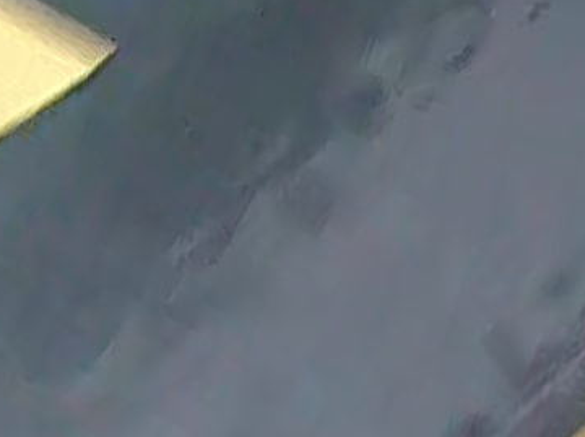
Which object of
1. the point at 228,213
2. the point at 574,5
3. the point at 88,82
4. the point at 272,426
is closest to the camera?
the point at 272,426

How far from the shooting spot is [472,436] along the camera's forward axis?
1.979ft

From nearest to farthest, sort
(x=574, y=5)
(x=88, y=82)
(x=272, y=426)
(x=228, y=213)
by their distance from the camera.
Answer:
(x=272, y=426) → (x=228, y=213) → (x=88, y=82) → (x=574, y=5)

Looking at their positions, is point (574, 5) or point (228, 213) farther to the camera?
point (574, 5)

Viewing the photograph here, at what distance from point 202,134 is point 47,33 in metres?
0.158

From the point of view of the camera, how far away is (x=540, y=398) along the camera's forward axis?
0.619 metres

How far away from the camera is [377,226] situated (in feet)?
2.440

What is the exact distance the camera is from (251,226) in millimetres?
702

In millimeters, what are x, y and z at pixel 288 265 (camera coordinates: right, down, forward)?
(-3, 28, 700)

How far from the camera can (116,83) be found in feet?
2.510

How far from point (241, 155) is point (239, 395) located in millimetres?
168

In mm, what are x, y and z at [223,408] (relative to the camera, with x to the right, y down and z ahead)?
(-36, 100, 616)

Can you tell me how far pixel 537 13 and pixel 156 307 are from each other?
393mm

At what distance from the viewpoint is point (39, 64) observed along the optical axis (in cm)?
78.9

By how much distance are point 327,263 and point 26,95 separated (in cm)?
23.4

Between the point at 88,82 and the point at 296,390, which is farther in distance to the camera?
the point at 88,82

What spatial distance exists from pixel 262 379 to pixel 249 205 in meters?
0.117

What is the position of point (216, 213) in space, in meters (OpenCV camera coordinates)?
(-0.045, -0.003, 0.699)

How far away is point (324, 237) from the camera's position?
0.718 meters

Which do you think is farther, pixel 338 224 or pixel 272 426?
pixel 338 224

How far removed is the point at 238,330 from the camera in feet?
2.171

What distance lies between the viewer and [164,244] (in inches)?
26.63

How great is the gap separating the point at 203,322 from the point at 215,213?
2.95 inches
